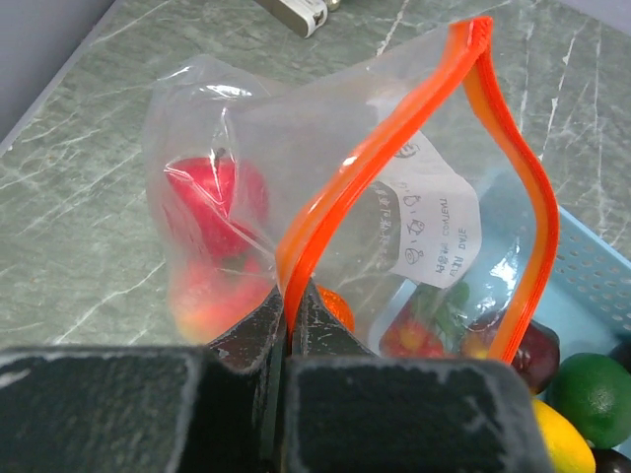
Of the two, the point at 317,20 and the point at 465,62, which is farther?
the point at 317,20

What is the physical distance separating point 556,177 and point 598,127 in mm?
103

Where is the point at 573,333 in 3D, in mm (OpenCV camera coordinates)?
(267, 97, 393)

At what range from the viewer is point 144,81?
0.40 meters

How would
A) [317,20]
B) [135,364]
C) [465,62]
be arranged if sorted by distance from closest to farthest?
[135,364] → [465,62] → [317,20]

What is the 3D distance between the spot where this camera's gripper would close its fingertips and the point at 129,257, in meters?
0.26

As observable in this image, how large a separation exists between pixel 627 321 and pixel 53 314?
0.53 metres

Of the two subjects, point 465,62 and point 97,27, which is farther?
point 97,27

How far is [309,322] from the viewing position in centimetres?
10.8

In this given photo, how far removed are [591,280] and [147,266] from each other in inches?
16.24

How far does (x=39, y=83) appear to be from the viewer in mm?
392

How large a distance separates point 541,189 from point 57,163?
0.40 meters

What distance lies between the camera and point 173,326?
341mm

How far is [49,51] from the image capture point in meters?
0.40

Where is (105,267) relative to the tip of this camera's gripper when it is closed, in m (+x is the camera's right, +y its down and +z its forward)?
(-0.189, 0.007, 0.195)

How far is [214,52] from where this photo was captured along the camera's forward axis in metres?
0.42

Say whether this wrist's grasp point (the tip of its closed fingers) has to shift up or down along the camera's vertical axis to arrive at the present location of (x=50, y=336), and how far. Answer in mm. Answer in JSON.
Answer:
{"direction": "down", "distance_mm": 64}

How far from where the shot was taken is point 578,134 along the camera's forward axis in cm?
46.9

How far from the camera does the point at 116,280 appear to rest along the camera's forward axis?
34.3cm

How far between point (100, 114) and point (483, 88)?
382 millimetres

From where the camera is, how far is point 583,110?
47.9 centimetres

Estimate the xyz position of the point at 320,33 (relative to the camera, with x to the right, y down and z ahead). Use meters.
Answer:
(0.007, -0.240, 0.446)

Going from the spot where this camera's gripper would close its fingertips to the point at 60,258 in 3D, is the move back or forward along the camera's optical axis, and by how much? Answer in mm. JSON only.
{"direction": "forward", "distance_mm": 191}

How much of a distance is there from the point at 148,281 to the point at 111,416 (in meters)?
0.34

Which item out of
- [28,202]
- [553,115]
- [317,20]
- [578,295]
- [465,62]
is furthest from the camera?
[553,115]

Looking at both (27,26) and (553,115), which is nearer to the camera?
(27,26)

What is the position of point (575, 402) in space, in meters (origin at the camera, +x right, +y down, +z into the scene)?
(0.222, 0.139, 0.325)
